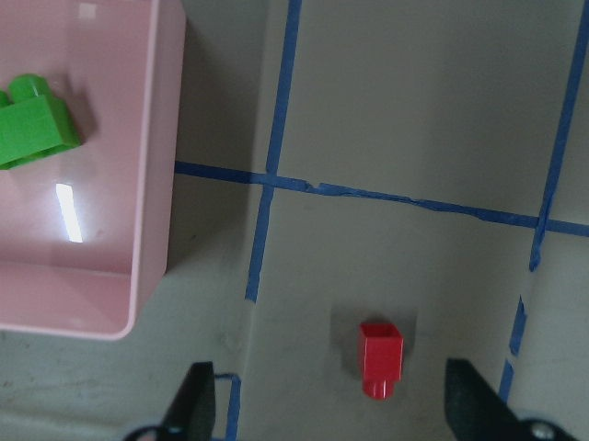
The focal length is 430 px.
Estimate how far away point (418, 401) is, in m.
0.38
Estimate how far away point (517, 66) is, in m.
0.35
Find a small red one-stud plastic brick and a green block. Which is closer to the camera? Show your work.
Small red one-stud plastic brick: at (381, 339), depth ≈ 34.2 cm
Green block: at (38, 129), depth ≈ 30.9 cm
Depths: 30.9 < 34.2
Answer: green block
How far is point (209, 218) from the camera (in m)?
0.36
